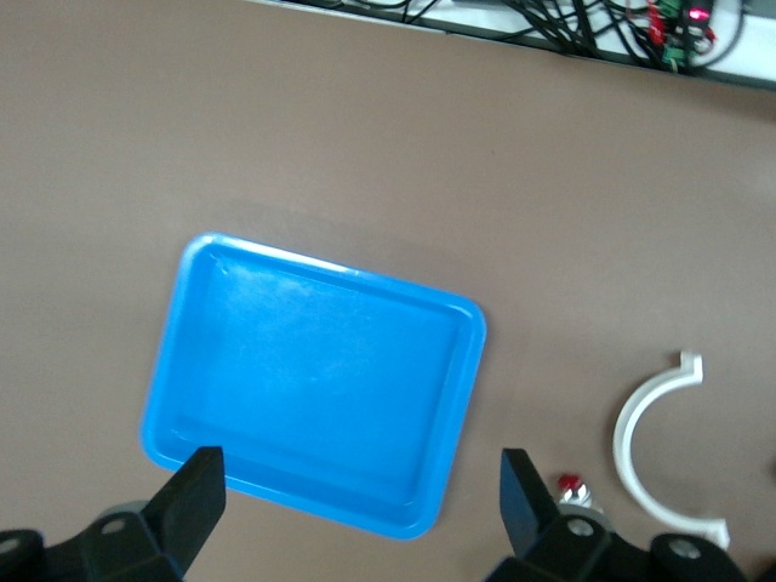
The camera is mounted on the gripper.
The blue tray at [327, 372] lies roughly 14.4 in from the fingertips.
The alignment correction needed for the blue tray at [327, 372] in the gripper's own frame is 2.4 in left and 2.1 in down.
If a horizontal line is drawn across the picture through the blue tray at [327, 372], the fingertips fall below it.
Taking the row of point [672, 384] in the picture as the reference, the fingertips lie below it.
